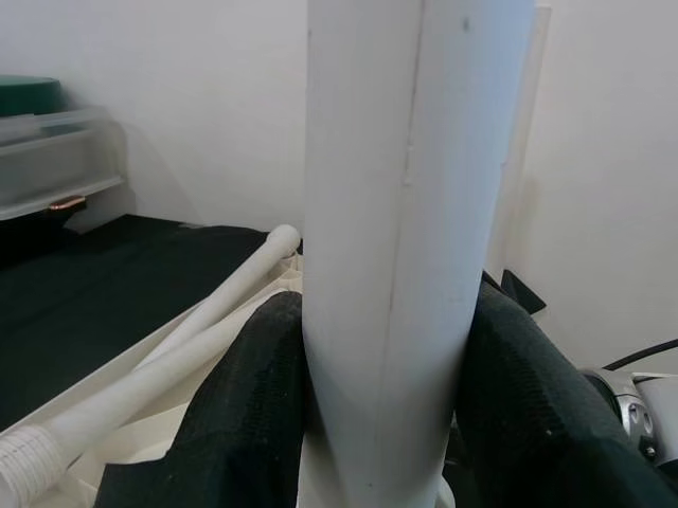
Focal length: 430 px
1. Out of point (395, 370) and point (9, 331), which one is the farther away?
Point (9, 331), it's more distant.
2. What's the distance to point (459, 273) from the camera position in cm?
Approximately 6.6 cm.
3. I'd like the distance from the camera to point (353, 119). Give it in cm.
Point (353, 119) sits about 6.0 cm away.
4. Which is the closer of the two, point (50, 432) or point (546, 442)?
The closer one is point (546, 442).
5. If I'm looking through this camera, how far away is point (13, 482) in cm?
About 27.3 cm from the camera.
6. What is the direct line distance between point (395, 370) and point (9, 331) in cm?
Around 60.3 cm, point to point.
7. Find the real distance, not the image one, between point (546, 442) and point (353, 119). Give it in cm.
The distance is about 5.2 cm.
